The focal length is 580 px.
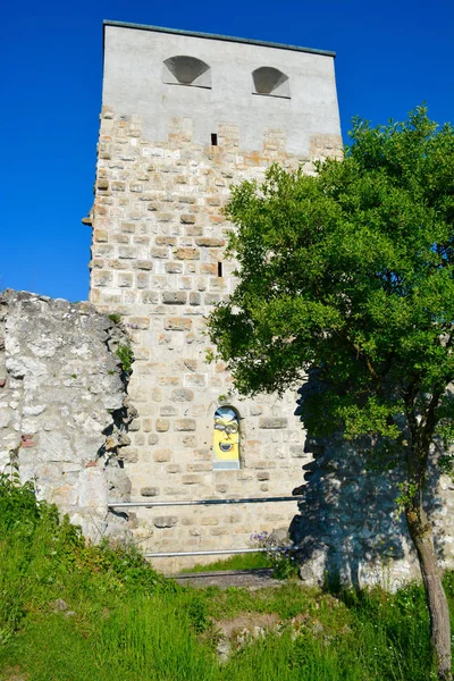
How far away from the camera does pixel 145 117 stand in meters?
11.3

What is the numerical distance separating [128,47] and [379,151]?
7.75 metres

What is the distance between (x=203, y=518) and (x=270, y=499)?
3156 millimetres

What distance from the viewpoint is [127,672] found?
459 centimetres

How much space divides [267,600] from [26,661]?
2500 mm

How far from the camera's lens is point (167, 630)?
5.08m

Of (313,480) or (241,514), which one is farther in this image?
(241,514)

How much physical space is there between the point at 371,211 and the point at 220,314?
2.15 metres

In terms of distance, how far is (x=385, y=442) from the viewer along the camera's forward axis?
6285 mm

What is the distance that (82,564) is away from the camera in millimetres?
5770

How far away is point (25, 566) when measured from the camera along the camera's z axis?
17.7ft

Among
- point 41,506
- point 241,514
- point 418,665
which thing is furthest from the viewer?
point 241,514

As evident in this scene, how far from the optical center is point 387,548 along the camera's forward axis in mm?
6566

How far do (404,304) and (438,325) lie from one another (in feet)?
1.25

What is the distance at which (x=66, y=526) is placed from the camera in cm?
607

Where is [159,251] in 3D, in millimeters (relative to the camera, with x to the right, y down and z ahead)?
(-1239, -1634, 10617)

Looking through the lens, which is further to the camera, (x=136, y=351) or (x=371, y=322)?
(x=136, y=351)

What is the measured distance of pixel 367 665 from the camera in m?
5.20

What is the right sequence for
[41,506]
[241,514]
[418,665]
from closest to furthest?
1. [418,665]
2. [41,506]
3. [241,514]

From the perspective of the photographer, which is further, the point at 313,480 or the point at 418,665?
the point at 313,480

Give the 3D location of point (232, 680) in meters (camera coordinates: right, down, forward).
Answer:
(0.04, 2.87, 4.89)

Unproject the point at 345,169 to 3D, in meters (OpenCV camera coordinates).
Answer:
(1.24, -1.79, 6.05)

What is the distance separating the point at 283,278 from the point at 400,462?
108 inches
